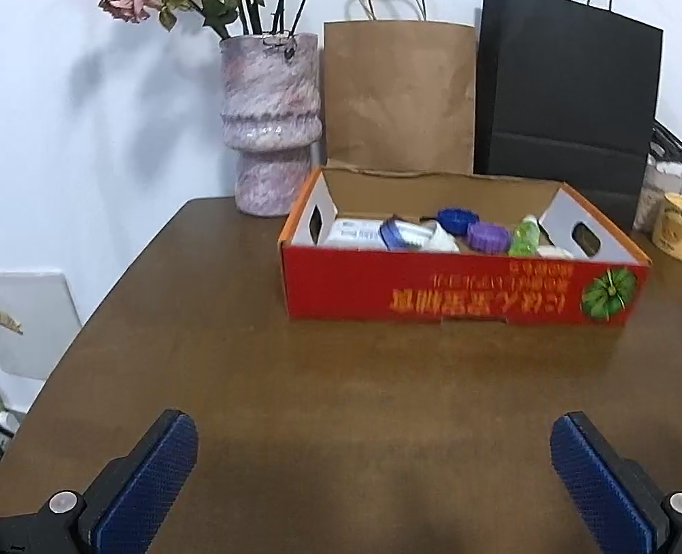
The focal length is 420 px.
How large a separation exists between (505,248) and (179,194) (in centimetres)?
50.5

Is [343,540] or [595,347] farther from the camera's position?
[595,347]

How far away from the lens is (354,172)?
50.8cm

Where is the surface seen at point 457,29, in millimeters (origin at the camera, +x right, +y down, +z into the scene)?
(146, -324, 461)

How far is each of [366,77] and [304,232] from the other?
0.262 m

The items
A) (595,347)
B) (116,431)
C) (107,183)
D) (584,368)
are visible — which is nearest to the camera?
(116,431)

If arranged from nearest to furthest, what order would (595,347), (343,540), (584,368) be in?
(343,540)
(584,368)
(595,347)

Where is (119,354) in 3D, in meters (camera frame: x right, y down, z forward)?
(-0.186, 0.063, 0.311)

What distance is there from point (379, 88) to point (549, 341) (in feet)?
1.237

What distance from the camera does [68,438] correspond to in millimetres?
231

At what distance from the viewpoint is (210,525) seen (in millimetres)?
190

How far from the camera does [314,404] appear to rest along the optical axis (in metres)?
0.272

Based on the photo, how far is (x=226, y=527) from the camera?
190mm

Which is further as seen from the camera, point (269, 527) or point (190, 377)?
point (190, 377)

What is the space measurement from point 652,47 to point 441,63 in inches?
12.06

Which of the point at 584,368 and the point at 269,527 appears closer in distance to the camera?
the point at 269,527

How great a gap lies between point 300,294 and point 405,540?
20.8 cm

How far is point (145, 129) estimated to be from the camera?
592 mm

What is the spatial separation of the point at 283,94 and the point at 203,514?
0.431 metres

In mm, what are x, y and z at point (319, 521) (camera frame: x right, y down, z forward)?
(-13, 130, 196)

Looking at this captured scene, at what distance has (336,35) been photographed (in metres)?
0.489

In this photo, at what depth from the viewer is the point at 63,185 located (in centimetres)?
63.7

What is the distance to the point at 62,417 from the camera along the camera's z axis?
0.809 ft
